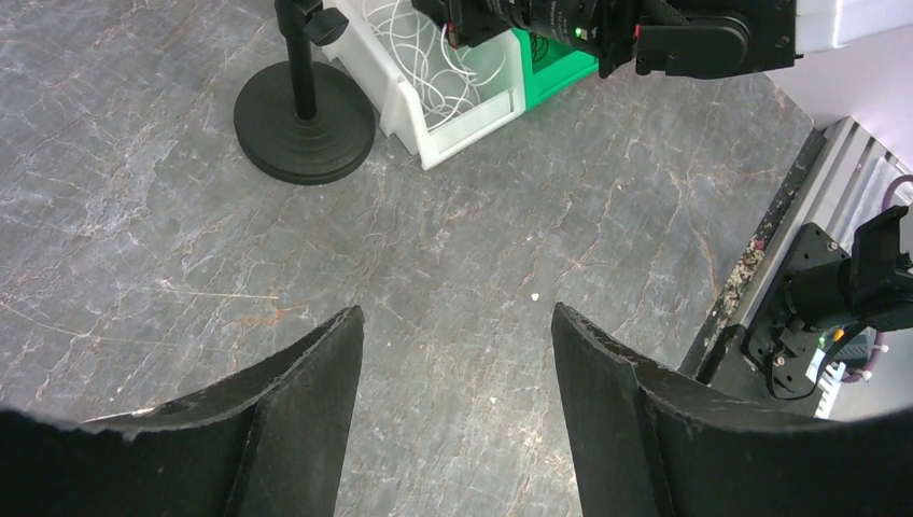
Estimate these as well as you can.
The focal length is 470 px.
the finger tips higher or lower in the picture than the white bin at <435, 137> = Lower.
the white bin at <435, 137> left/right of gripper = Left.
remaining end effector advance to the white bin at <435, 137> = 24.5 cm.
